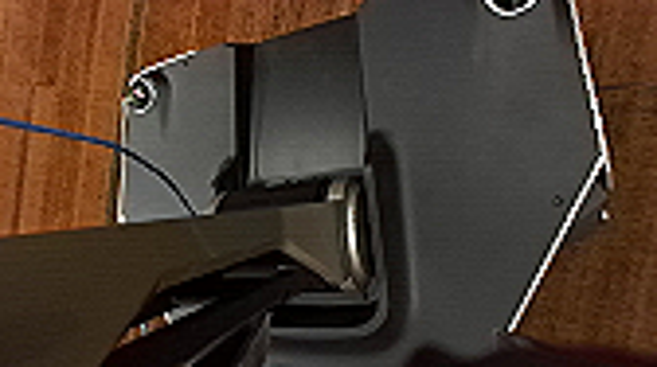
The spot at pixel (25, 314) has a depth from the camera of 4.1 inches.
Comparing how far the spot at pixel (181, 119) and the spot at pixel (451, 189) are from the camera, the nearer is the spot at pixel (451, 189).
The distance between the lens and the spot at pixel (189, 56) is 21.8 inches.
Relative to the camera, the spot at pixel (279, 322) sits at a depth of 15.8 inches.
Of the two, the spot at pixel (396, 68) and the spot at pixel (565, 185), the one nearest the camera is the spot at pixel (565, 185).
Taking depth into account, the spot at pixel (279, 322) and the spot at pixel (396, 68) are 12.7 inches apart.
